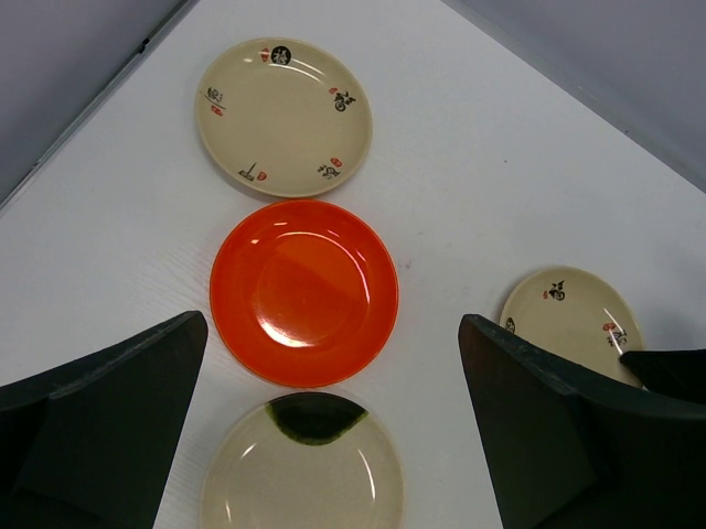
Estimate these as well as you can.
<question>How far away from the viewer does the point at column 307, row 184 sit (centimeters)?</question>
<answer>roughly 37.5 centimeters</answer>
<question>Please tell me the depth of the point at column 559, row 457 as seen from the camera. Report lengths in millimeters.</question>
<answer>roughly 80 millimeters</answer>
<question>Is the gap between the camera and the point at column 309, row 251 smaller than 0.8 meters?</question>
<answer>yes</answer>
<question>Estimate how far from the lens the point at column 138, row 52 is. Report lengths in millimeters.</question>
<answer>roughly 383 millimeters</answer>
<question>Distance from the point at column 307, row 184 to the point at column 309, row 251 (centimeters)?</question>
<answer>roughly 6.0 centimeters</answer>
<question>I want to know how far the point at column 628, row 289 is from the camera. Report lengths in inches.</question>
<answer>roughly 17.4 inches</answer>
